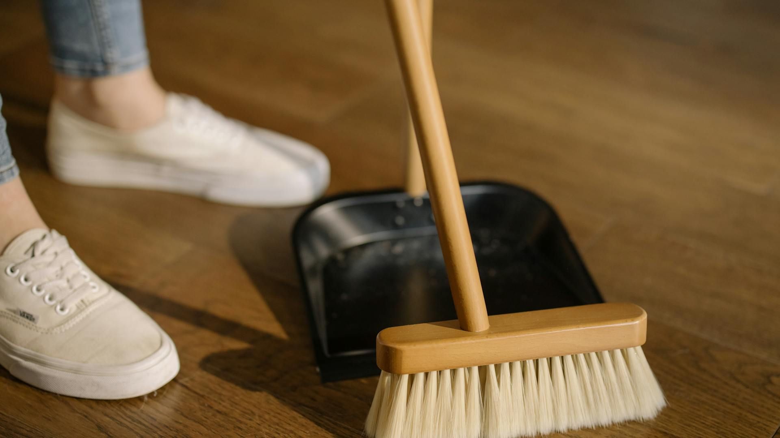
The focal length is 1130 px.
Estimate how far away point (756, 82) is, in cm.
137.8
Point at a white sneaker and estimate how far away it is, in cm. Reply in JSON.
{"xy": [187, 156], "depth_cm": 112.7}
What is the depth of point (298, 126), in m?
1.269
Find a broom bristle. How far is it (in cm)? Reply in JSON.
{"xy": [517, 398], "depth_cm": 82.9}
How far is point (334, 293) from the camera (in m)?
1.005
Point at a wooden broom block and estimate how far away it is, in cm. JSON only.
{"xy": [512, 338], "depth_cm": 80.5}
